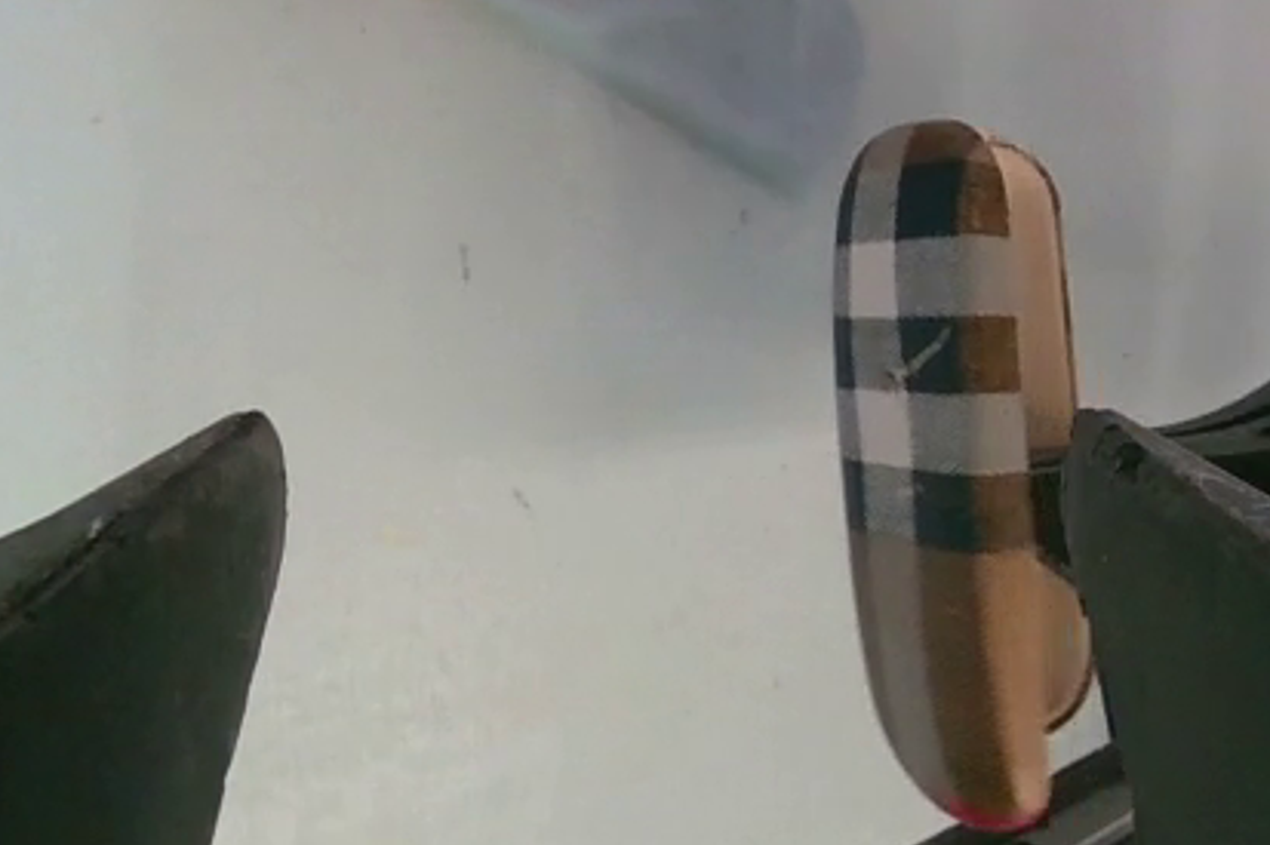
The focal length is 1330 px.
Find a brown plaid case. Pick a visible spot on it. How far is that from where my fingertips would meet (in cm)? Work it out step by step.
Where the fingertips would meet: at (672, 442), depth ≈ 14.9 cm
Brown plaid case: at (954, 379), depth ≈ 27.8 cm
Forward = object depth - fingertip depth = 27.8 - 14.9 = 12.9 cm
Right of the fingertips ≈ 5.8 cm
Down from the fingertips ≈ 0.2 cm
Distance = √(forward² + right² + down²) = √(12.9² + 5.8² + 0.2²) = 14.1 cm
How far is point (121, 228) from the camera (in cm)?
29.4
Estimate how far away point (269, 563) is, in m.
0.14
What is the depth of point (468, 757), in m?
0.37
